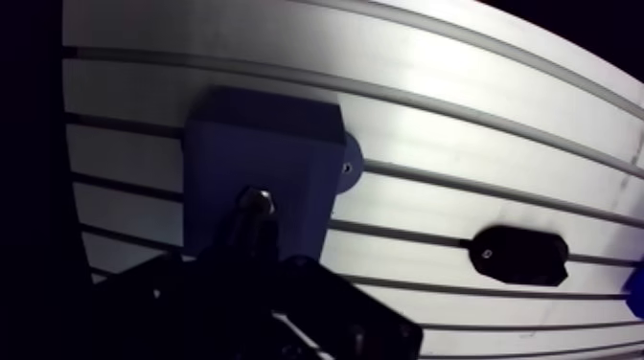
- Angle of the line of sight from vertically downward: 27°
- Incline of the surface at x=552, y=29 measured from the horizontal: 0°
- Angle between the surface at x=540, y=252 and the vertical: 24°
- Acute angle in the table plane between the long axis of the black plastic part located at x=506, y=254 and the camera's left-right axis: 2°
